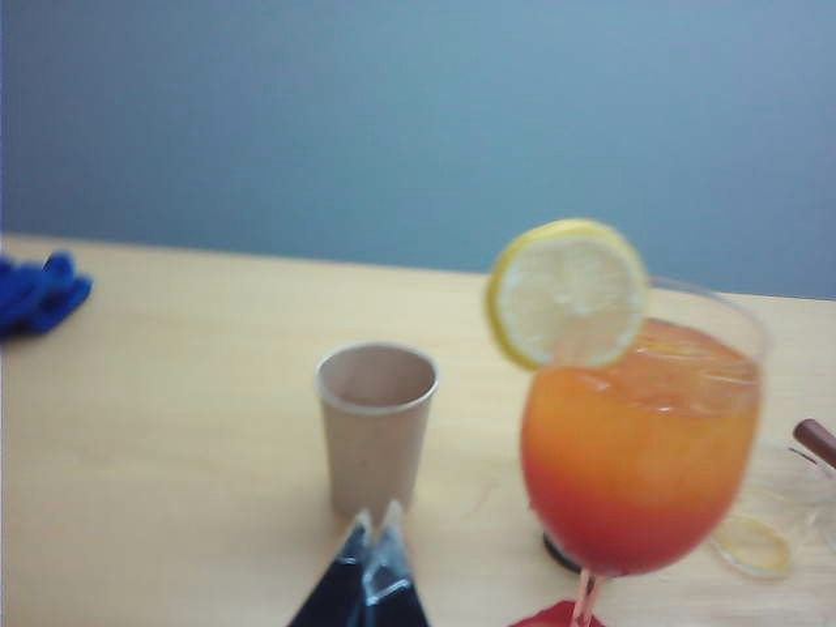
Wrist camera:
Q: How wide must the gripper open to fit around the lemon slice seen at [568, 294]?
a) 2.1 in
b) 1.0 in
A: a) 2.1 in
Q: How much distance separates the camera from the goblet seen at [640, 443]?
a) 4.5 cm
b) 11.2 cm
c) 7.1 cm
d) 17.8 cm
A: d) 17.8 cm
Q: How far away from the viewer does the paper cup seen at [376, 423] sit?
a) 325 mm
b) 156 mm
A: a) 325 mm
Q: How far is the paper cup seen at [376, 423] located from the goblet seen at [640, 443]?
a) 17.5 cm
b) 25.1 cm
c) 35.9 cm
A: a) 17.5 cm
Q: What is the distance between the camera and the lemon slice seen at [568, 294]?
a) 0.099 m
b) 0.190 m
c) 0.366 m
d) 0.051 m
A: b) 0.190 m
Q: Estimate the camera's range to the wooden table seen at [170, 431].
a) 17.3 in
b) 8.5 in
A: a) 17.3 in
